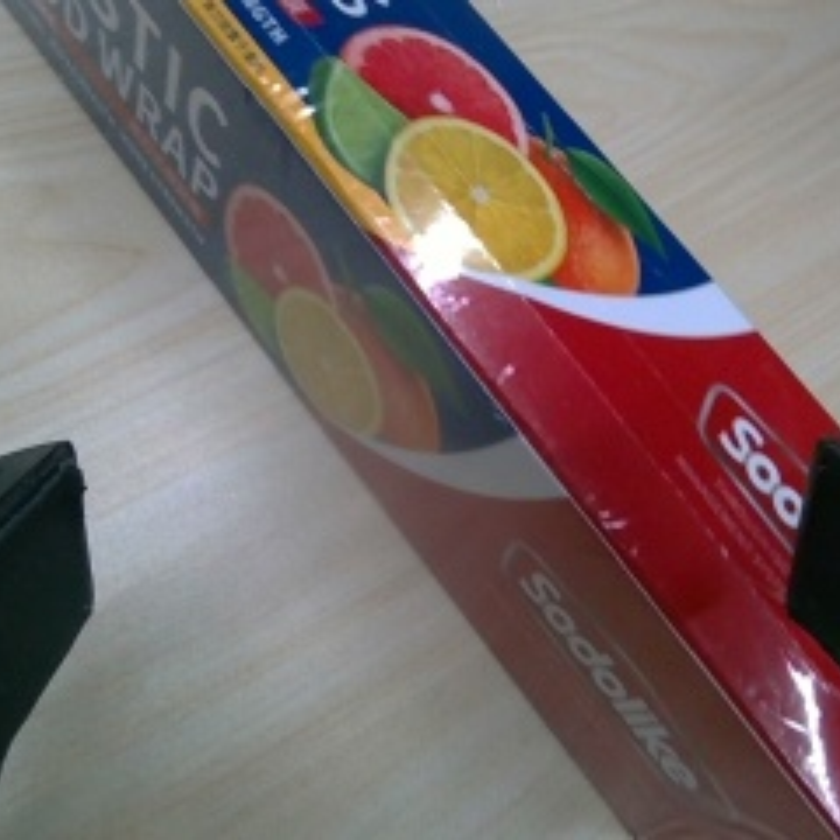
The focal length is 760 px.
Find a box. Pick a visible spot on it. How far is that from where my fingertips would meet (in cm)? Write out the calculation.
Where the fingertips would meet: at (429, 470), depth ≈ 11.4 cm
Box: at (572, 421), depth ≈ 10.9 cm
Forward = object depth − fingertip depth = 10.9 − 11.4 = -0.5 cm
Right of the fingertips ≈ 2.0 cm
Down from the fingertips ≈ -0.7 cm
Straight-line distance = √(forward² + right² + down²) = √((-0.5)² + 2.0² + (-0.7)²) = 2.2 cm
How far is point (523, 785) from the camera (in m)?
0.140
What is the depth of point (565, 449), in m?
0.107
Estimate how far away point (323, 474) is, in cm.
15.2
